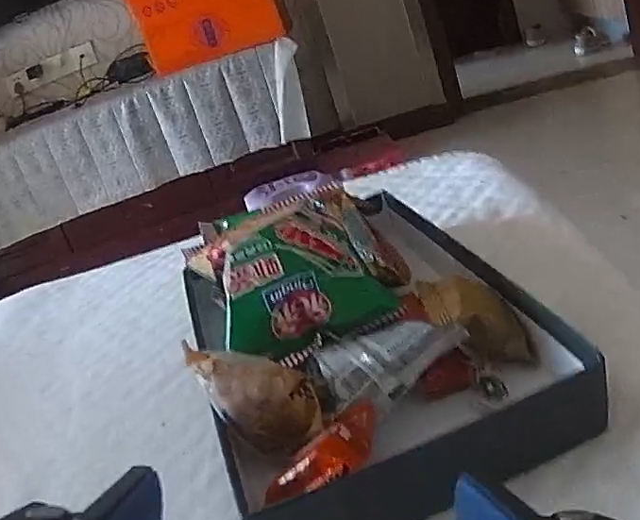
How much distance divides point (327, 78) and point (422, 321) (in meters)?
2.182

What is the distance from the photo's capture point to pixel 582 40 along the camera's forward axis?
9.993 feet

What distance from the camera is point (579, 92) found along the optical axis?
2.458m

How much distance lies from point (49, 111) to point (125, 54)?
0.341m

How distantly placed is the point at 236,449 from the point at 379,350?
89mm

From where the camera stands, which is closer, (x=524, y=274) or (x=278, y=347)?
(x=278, y=347)

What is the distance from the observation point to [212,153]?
6.822 ft

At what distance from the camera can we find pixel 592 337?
36.0cm

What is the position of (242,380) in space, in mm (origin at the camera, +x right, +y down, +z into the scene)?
(-36, 56, 323)

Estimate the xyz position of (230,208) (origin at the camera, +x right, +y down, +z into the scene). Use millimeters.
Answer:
(-275, -162, 2159)

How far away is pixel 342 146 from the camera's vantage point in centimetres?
237.3

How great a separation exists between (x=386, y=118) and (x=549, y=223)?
2.049 metres

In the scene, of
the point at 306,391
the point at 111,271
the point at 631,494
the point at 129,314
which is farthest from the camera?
the point at 111,271

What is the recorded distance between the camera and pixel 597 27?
326.4cm

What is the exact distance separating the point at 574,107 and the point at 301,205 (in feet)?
7.039

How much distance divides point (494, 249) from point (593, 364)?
8.66 inches

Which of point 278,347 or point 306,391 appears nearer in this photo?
point 306,391

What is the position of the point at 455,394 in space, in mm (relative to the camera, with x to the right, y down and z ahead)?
(70, 68, 351)

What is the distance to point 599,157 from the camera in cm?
184.5

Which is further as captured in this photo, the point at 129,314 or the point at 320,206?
the point at 129,314

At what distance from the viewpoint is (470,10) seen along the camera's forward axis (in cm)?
360.7

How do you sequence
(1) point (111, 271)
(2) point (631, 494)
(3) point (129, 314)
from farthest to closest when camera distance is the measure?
(1) point (111, 271) > (3) point (129, 314) > (2) point (631, 494)

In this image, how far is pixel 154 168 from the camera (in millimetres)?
2082
